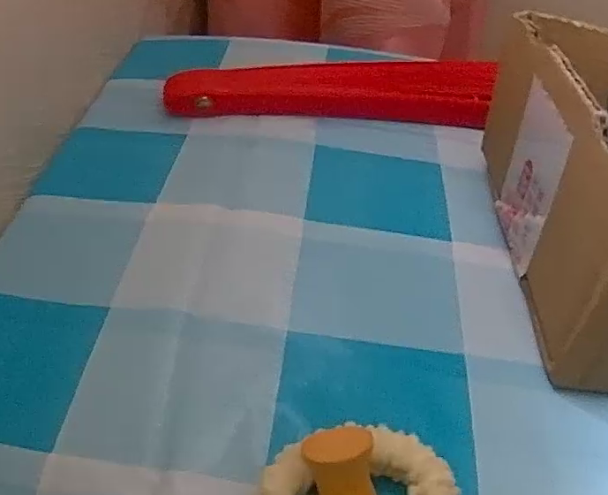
<question>Checking: how far is the surface at (536, 172) from my camera right now, in inches? No need to be exact. Return JSON.</question>
<answer>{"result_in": 9}</answer>
<question>Tell me the distance from the viewpoint to the surface at (476, 148). Answer in inches. No need to be exact. Return JSON.</question>
<answer>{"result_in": 12}</answer>
<question>How far does the surface at (374, 260) lie from the point of view of this shot, in inches? No need to be exact. Return JSON.</question>
<answer>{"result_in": 9}</answer>
<question>In this picture, how far from the camera is the surface at (219, 99), in inches? No need to be exact. Return JSON.</question>
<answer>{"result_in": 12}</answer>
